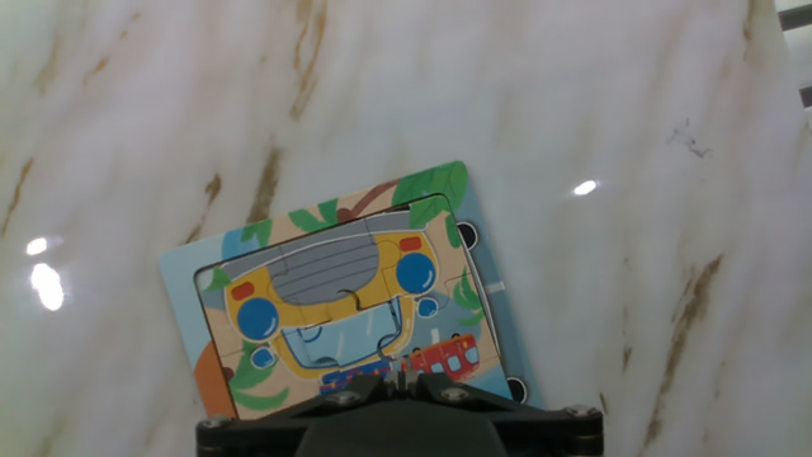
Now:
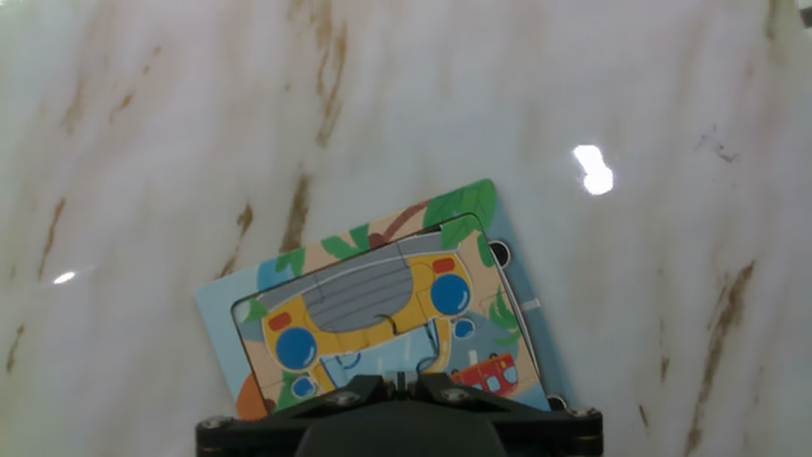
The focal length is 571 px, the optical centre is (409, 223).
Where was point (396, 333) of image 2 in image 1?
[359, 308]
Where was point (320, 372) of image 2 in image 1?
[280, 344]
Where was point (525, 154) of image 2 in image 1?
[498, 138]
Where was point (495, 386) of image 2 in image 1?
[456, 366]
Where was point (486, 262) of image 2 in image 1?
[453, 242]
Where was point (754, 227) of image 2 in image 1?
[721, 222]
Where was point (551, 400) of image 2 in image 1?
[510, 382]
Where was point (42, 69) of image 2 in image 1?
[20, 28]
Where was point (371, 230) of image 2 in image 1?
[339, 205]
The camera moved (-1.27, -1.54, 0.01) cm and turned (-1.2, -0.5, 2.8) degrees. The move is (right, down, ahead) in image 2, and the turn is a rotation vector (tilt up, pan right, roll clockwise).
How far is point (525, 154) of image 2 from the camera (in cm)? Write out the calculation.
Same point in image 1: (498, 138)
Lens distortion: small
Corrected for the turn = (498, 138) rotated by (1.2, 0.5, -2.8) degrees = (499, 121)
Disparity in y = 121 - 154 = -33 px
Pixels from centre = 121 - 223 = -102 px
Depth = (focal length × move down - pixels from centre × move ahead) / disparity = (571 × (-1.54) - (-102) × 0.01) / (-33) = (-879.34 - (-1.02)) / (-33) = -878.32 / (-33) = 26.6 cm
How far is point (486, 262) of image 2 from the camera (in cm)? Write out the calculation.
Same point in image 1: (453, 242)
Lens distortion: small
Corrected for the turn = (453, 242) rotated by (1.2, 0.5, -2.8) degrees = (459, 228)
Disparity in y = 228 - 262 = -34 px
Pixels from centre = 228 - 223 = 5 px
Depth = (focal length × move down - pixels from centre × move ahead) / disparity = (571 × (-1.54) - 5 × 0.01) / (-34) = (-879.34 - 0.05) / (-34) = -879.39 / (-34) = 25.9 cm
